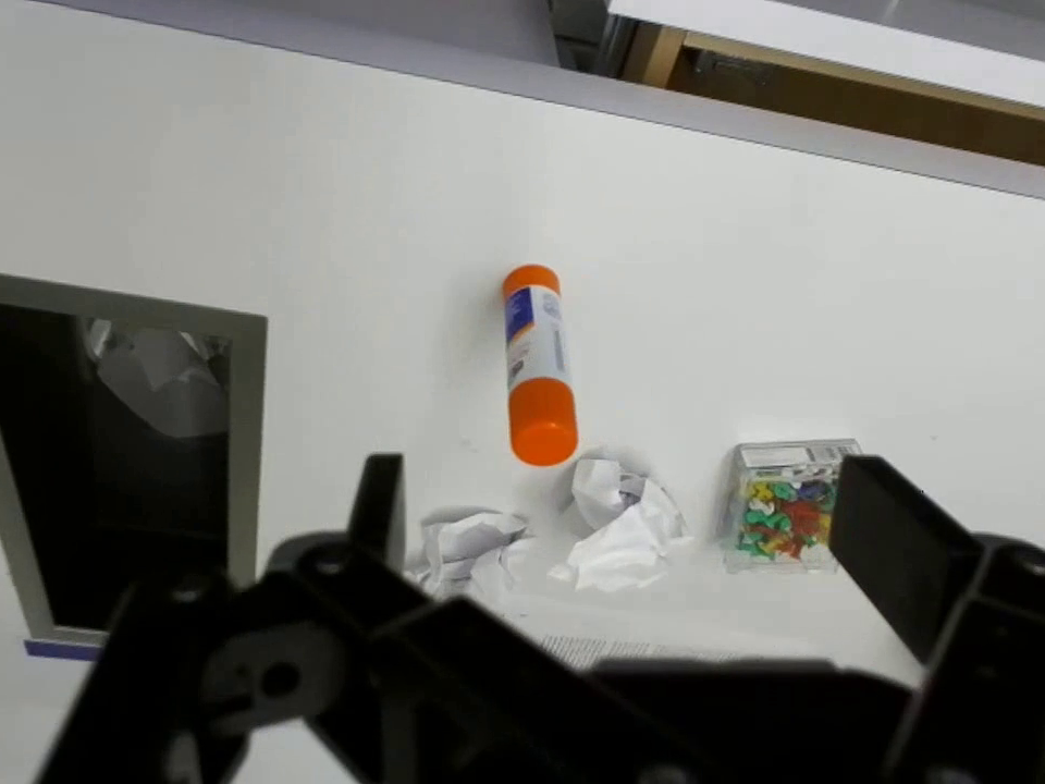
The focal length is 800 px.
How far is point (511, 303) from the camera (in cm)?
36.9
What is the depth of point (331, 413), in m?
0.447
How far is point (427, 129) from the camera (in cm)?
33.3
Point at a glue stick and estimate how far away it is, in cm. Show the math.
Pixel: (539, 363)
Endpoints: (508, 368), (567, 362)
Size in pixels = √((567 − 508)² + (368 − 362)²) = 59 px
Physical size ≈ 2.5 cm
Depth = focal length × physical size / size in pixels = 800 × 2.5 / 59 = 33.9 cm
